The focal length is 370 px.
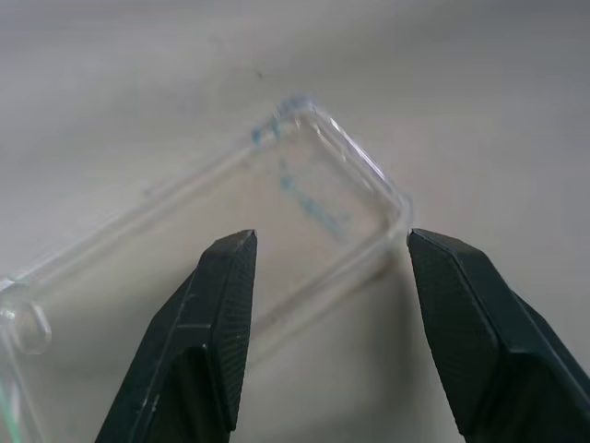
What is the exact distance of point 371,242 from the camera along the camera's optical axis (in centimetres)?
10.8

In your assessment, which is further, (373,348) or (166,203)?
(166,203)

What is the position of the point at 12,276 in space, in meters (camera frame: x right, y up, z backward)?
(-0.084, -0.016, -0.107)

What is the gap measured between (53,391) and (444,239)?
4.31 inches

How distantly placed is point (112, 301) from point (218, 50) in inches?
3.87

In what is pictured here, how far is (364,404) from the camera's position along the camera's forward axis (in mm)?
88

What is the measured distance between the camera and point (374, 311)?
0.098m

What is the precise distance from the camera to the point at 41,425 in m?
0.091

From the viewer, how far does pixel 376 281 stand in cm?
10.2

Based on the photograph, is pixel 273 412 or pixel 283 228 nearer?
pixel 273 412

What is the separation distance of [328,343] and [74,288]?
7.5cm

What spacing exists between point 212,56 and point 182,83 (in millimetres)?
16

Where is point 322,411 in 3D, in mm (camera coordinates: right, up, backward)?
(7, -46, -88)

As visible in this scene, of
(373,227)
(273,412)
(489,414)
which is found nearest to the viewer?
(489,414)

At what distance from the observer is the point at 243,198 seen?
0.378 feet

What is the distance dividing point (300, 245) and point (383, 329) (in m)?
0.033

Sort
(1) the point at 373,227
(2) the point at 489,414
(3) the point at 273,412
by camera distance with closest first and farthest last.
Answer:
(2) the point at 489,414, (3) the point at 273,412, (1) the point at 373,227

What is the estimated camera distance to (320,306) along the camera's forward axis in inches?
3.93

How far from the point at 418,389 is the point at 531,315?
37mm

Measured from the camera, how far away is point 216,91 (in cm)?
13.1

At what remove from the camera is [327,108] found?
127 millimetres

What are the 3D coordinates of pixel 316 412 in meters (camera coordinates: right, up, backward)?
(0.005, -0.046, -0.088)
